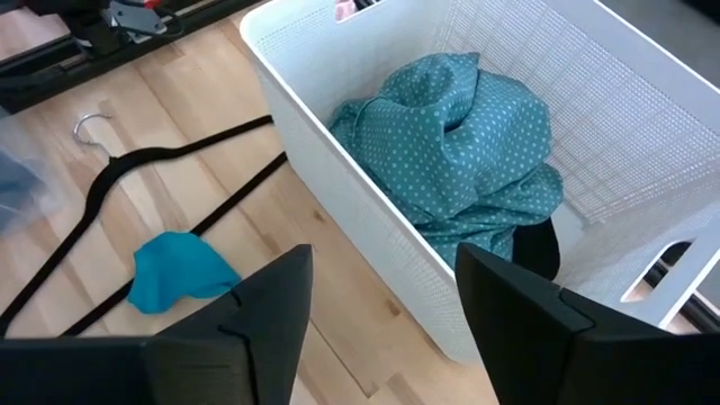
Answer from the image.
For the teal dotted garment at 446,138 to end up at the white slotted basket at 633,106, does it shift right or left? Right
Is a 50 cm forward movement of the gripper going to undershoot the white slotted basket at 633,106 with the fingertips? No
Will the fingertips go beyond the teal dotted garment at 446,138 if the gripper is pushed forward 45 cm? Yes
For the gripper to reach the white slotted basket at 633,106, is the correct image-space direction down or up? Up
